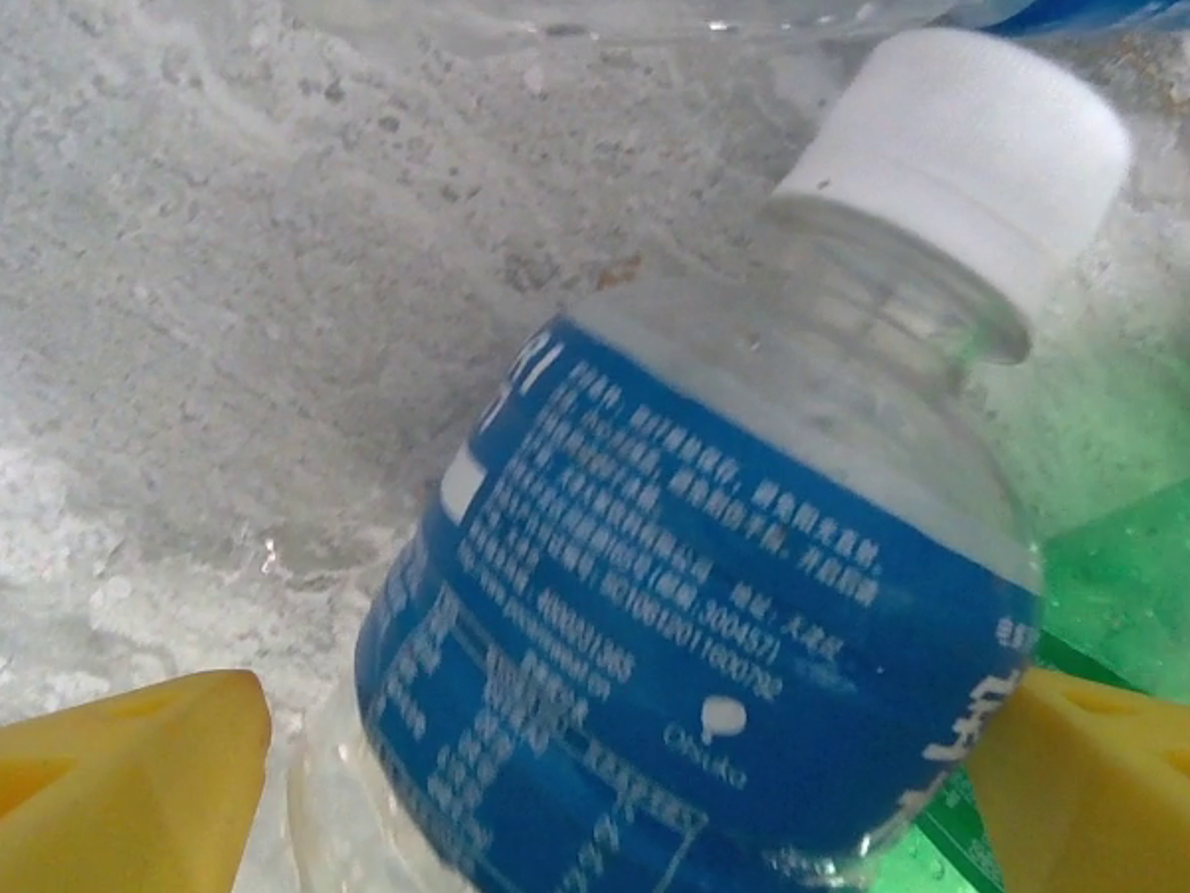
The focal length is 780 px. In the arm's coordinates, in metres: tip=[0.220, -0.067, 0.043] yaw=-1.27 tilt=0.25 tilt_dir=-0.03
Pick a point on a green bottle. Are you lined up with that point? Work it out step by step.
Green bottle: pixel (1109, 559)
Spot straight below the gripper: (612, 713)
Gap right in the image ≈ 0.086 m
Gap up in the image ≈ 0.004 m
Image right, in the arm's axes = (cos(yaw), sin(yaw)) = (cos(-1.27), sin(-1.27)) = (0.296, -0.955)
Image up, in the arm's axes = (-sin(yaw), cos(yaw)) = (0.955, 0.296)
Move = gap right * image right + gap up * image up = 0.086 * (0.296, -0.955) + 0.004 * (0.955, 0.296) = (0.029, -0.081) m
Goal = tip + move = (0.220, -0.067) + (0.029, -0.081) = (0.249, -0.148) m
Length of the move = sqrt(0.029^2 + (-0.081)^2) = 0.086 m
Lined up (within 0.02 m)? 0.086 >= 0.02, so no
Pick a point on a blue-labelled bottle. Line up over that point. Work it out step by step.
Blue-labelled bottle: pixel (707, 606)
Spot straight below the gripper: (612, 713)
Gap right in the image ≈ 0.006 m
Gap up in the image ≈ 0.024 m
Image right, in the arm's axes = (cos(yaw), sin(yaw)) = (cos(-1.27), sin(-1.27)) = (0.296, -0.955)
Image up, in the arm's axes = (-sin(yaw), cos(yaw)) = (0.955, 0.296)
Move = gap right * image right + gap up * image up = 0.006 * (0.296, -0.955) + 0.024 * (0.955, 0.296) = (0.025, 0.001) m
Goal = tip + move = (0.220, -0.067) + (0.025, 0.001) = (0.245, -0.066) m
Length of the move = sqrt(0.025^2 + 0.001^2) = 0.025 m
Lined up to begin with (within 0.02 m)? 0.025 >= 0.02, so no
